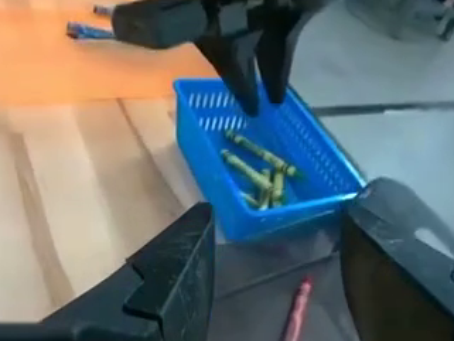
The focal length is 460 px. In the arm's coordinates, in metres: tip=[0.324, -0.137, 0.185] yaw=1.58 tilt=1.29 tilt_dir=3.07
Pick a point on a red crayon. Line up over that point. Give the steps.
Red crayon: pixel (300, 300)
Going straight down, the gripper lands: below the image
Gap right in the image ≈ 0.084 m
Gap up in the image ≈ 0.119 m
Image right, in the arm's axes = (cos(yaw), sin(yaw)) = (cos(1.58), sin(1.58)) = (-0.009, 1.000)
Image up, in the arm's axes = (-sin(yaw), cos(yaw)) = (-1.000, -0.009)
Move = gap right · image right + gap up · image up = 0.084 · (-0.009, 1.000) + 0.119 · (-1.000, -0.009) = (-0.120, 0.083) m
Target = tip + move = (0.324, -0.137) + (-0.120, 0.083) = (0.204, -0.054) m
Distance to move = √((-0.120)² + 0.083²) = 0.146 m
Lined up to begin with (within 0.02 m)? 0.146 ≥ 0.02, so no
